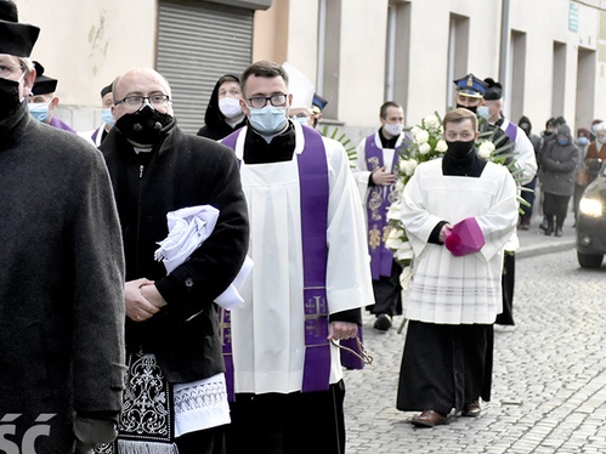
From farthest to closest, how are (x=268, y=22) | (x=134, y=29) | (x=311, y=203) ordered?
(x=268, y=22), (x=134, y=29), (x=311, y=203)

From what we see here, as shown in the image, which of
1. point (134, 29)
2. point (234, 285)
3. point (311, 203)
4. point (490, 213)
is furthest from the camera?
point (134, 29)

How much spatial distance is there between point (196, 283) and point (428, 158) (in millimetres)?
6146

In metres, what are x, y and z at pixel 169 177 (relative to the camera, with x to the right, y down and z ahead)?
(-0.46, -0.17, 5.46)

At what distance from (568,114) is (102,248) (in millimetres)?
29364

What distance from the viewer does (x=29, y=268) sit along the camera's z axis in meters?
4.08

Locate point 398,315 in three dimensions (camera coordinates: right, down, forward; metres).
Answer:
(0.85, 0.78, 14.07)

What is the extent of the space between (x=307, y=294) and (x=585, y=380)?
4612mm

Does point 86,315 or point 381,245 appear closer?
point 86,315

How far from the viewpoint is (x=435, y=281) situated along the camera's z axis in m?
9.30

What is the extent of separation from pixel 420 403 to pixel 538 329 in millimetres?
4568

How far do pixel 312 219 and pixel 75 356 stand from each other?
99.7 inches

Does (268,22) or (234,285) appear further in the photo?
(268,22)

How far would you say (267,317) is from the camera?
6.45 m

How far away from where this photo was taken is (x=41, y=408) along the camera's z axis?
161 inches

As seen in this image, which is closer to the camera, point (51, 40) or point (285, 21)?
point (51, 40)

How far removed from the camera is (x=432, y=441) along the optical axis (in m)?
8.63

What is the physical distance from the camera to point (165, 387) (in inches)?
210

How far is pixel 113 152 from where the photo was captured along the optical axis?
18.3ft

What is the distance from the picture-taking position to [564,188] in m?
24.9

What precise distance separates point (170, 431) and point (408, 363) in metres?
4.00

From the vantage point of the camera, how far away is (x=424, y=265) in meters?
9.43

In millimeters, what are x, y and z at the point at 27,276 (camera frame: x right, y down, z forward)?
(-703, 126, 4082)
